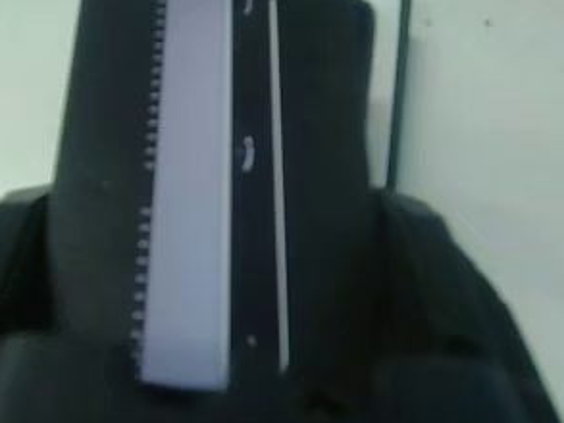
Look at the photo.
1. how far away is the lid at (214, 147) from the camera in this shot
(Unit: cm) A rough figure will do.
10 cm
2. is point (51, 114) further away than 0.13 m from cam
Yes
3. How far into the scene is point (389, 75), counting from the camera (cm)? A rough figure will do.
18 cm
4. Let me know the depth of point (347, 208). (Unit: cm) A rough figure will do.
10 cm
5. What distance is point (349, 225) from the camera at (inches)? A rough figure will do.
4 in
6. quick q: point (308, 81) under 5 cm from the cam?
No
